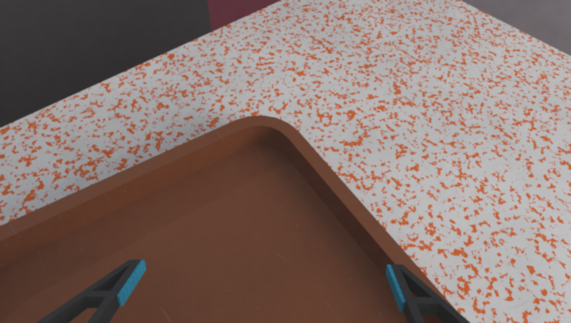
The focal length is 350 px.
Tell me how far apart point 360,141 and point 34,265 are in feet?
0.529

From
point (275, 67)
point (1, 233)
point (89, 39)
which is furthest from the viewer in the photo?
point (89, 39)

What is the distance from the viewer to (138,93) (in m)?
0.203

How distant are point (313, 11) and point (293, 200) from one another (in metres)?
0.163

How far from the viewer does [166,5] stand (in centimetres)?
56.3

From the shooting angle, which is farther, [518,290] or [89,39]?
[89,39]

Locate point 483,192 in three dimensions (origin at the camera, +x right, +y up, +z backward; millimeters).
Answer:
(101, -16, -175)

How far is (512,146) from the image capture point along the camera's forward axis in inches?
7.62

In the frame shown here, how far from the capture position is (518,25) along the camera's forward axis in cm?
45.0

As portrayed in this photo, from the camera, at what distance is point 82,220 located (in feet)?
0.487

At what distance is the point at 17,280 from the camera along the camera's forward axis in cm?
13.7

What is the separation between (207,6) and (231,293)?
0.594 m

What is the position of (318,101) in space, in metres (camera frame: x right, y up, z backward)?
(0.020, 0.036, -0.206)

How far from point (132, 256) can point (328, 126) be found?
11.9 centimetres

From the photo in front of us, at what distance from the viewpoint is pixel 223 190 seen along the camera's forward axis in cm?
16.5

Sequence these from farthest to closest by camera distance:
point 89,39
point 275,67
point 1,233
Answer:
point 89,39 → point 275,67 → point 1,233

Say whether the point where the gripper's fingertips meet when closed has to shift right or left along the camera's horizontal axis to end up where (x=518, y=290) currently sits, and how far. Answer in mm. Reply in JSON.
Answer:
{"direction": "right", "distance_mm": 107}

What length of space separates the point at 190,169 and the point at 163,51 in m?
0.521

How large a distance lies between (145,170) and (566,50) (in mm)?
511

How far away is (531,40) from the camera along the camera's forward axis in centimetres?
25.3

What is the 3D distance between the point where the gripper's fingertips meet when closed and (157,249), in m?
0.052

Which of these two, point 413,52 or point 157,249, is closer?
point 157,249

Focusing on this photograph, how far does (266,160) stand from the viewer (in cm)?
17.6

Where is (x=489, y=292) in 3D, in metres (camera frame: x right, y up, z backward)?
(0.086, -0.056, -0.147)

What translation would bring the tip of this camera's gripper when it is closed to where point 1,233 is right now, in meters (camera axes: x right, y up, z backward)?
(-0.101, 0.010, -0.008)
